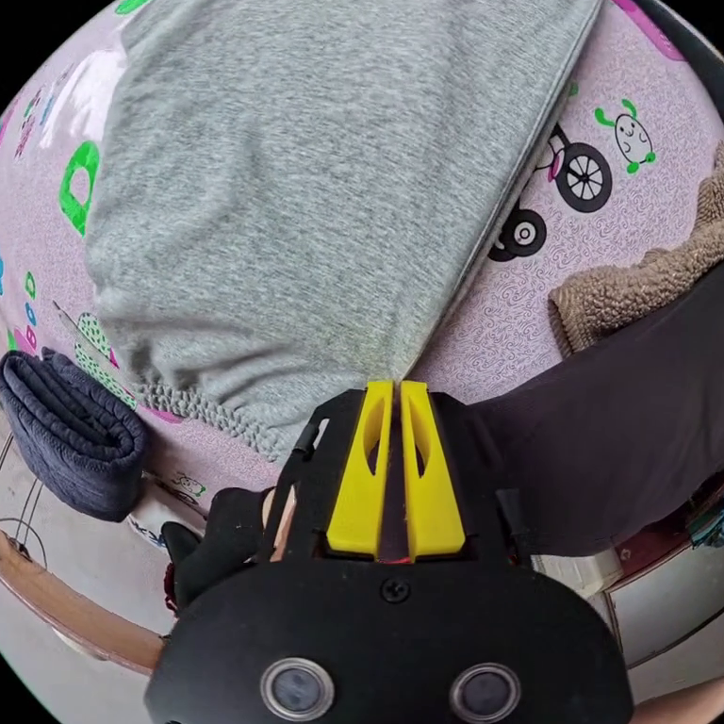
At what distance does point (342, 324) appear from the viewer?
5.63 inches

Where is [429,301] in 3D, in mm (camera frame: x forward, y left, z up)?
(137, -35, 33)

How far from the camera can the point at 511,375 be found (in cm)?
17.8

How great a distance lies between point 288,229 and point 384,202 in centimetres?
4.7

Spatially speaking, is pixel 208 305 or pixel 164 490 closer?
pixel 208 305

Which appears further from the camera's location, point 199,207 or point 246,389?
point 246,389

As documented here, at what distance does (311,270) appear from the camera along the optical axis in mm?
129

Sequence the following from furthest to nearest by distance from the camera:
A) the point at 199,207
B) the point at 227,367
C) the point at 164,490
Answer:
1. the point at 164,490
2. the point at 227,367
3. the point at 199,207

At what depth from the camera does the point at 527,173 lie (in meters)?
0.101

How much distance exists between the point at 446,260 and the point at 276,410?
0.454 ft

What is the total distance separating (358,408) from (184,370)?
0.427ft

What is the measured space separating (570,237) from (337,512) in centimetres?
19.3

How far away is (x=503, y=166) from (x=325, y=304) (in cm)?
11.5

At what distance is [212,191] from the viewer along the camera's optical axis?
0.338ft

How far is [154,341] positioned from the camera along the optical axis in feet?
0.470

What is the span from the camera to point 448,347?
0.567ft

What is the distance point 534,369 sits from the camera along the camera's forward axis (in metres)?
0.173

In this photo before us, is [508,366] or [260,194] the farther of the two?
[508,366]

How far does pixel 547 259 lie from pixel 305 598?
0.195 m

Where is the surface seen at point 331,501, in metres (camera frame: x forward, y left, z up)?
(0.069, 0.009, -0.039)

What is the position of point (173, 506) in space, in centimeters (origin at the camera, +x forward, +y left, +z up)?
(33.0, 31.6, -22.3)

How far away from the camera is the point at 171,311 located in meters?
0.124

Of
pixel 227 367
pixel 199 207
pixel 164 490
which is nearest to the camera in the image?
pixel 199 207
